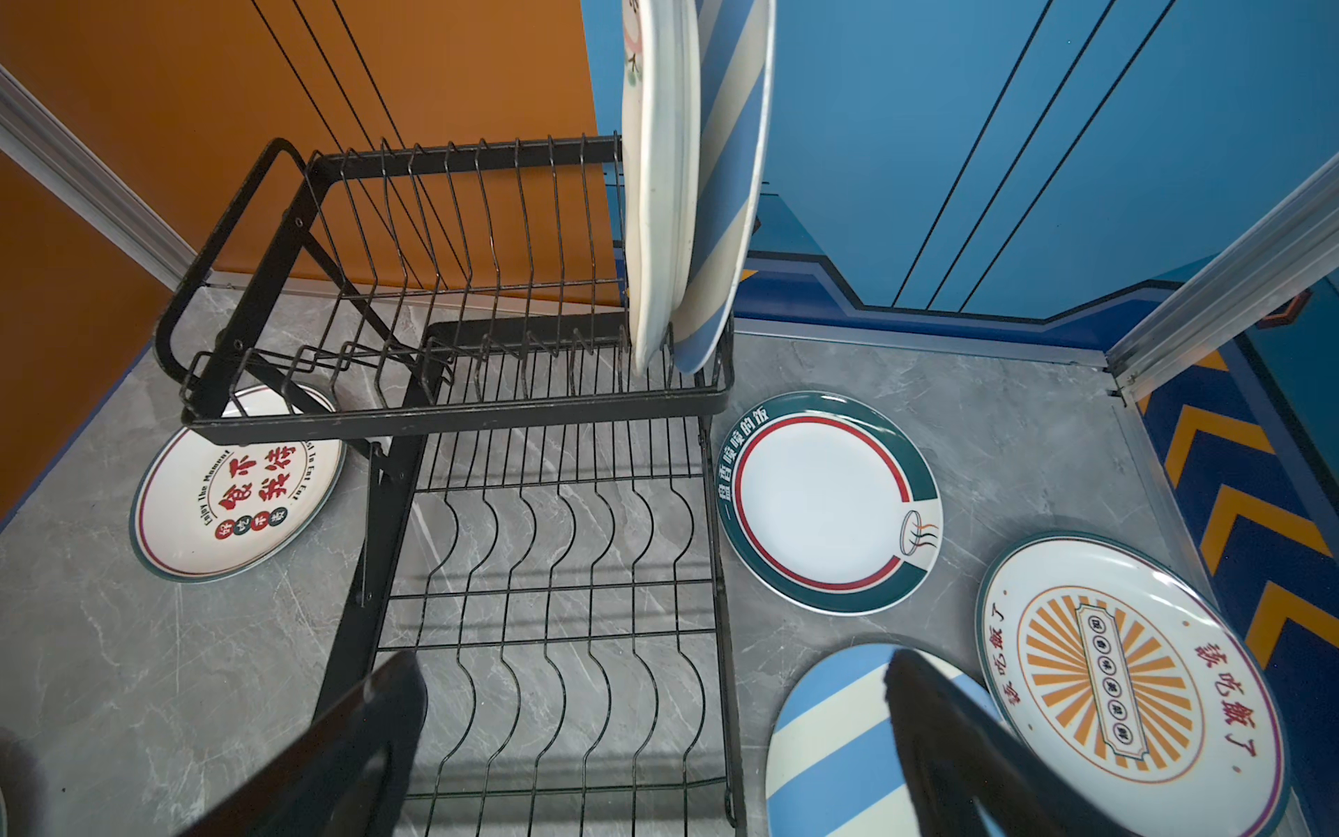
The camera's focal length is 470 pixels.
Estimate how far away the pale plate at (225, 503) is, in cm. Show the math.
True span ~ 17.4 cm
Edges: (135, 501), (314, 515)
Span in pixels = sqrt((314 - 135)**2 + (515 - 501)**2) = 180 px
Depth = focal length * true span / span in pixels = 470 * 17.4 / 180 = 45.4 cm
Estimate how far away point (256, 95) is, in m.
0.450
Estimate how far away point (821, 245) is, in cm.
49.0
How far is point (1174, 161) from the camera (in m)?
0.376
